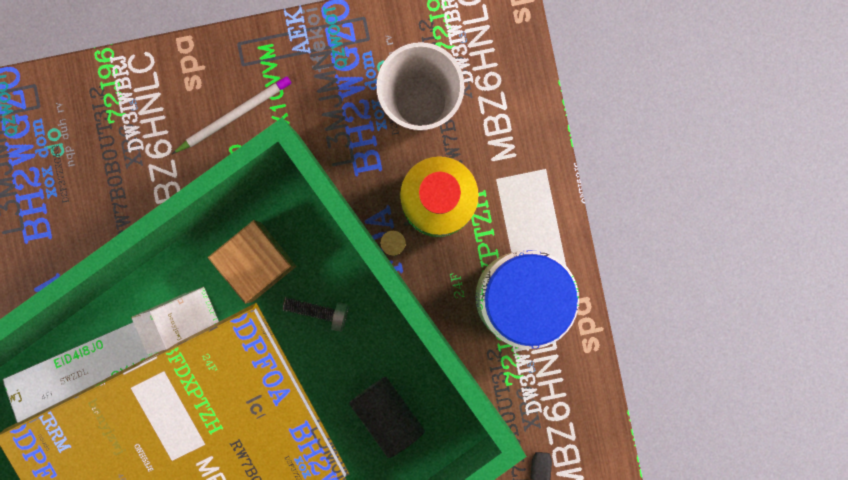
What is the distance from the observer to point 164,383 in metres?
0.91

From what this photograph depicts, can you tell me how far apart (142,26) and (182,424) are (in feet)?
3.62

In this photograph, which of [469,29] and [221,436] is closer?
[221,436]

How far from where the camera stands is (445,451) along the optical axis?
1031 millimetres

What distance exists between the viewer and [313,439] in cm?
91.8

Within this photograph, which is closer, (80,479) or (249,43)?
(80,479)

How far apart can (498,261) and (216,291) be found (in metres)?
0.24

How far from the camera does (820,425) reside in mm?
1880

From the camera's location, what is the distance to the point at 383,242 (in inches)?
40.80

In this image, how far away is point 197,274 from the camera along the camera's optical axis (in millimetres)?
1035

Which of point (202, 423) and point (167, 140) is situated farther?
point (167, 140)

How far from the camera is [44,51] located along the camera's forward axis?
189.4 cm

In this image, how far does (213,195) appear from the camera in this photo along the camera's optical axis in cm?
95.1

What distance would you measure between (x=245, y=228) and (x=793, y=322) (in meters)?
1.13

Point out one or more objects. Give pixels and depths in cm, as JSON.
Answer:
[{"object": "cup", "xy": [420, 86], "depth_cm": 103.7}, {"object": "jar", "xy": [527, 298], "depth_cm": 92.5}]

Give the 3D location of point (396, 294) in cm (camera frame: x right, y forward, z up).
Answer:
(-2.0, 91.7, -3.9)

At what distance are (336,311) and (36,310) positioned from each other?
0.23 meters

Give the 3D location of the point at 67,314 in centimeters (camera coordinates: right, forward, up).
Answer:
(-28.2, 101.3, -5.9)
